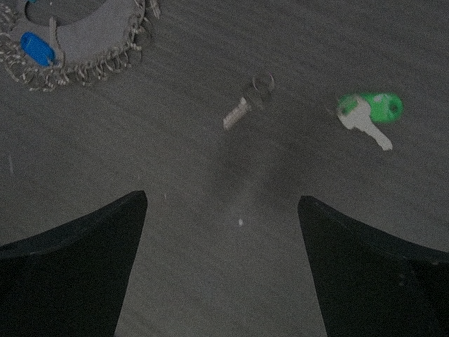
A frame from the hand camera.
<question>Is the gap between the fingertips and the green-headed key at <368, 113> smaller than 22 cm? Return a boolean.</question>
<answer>True</answer>
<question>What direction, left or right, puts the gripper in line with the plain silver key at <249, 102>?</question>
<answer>Right.</answer>
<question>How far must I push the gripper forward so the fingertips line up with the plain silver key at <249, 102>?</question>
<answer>12.3 cm.</answer>
